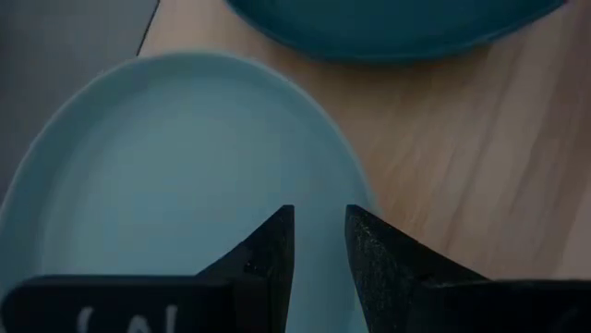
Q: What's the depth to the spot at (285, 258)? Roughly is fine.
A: ~3 inches
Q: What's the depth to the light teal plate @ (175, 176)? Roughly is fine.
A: ~7 inches
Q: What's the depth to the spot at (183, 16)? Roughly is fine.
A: ~8 inches
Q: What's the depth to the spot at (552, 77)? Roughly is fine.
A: ~6 inches
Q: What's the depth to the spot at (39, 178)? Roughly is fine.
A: ~7 inches
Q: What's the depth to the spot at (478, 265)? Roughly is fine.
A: ~6 inches
